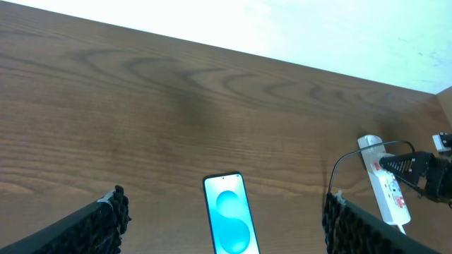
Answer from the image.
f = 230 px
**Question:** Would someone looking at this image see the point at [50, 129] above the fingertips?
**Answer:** Yes.

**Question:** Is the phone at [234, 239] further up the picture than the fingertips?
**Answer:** No.

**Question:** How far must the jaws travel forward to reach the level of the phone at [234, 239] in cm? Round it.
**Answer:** Roughly 19 cm.

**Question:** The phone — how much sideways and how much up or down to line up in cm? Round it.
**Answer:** 1 cm to the right; 26 cm down.

